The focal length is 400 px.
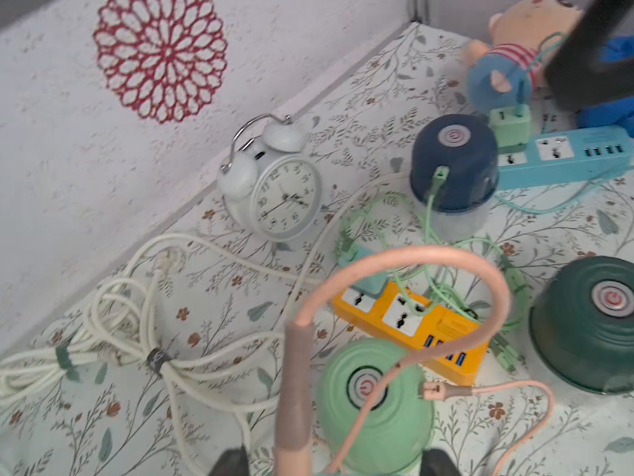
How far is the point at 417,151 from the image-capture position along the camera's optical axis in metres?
0.395

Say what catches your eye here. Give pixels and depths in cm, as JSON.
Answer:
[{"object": "white alarm clock", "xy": [278, 190], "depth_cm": 43.2}, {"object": "blue strip", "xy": [571, 154], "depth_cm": 42.5}]

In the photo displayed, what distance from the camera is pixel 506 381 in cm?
34.4

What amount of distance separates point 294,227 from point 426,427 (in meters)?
0.267

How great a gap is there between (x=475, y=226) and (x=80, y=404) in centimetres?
47.7

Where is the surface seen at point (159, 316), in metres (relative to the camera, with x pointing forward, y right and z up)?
(0.499, -0.190, -0.091)

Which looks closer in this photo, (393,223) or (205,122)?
(393,223)

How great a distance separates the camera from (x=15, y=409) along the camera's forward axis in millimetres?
483

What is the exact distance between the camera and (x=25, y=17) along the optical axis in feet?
1.346

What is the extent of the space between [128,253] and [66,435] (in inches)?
9.18

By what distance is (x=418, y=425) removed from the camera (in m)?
0.251

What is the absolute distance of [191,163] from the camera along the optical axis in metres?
0.596

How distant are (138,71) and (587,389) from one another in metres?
0.550

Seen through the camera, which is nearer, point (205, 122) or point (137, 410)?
point (137, 410)

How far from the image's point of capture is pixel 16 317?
0.538 m

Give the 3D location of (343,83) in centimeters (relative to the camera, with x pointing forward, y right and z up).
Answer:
(68.0, 4.6, 24.7)

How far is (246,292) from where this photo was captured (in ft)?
1.585

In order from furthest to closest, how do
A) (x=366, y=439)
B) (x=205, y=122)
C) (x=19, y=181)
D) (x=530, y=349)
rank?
1. (x=205, y=122)
2. (x=19, y=181)
3. (x=530, y=349)
4. (x=366, y=439)
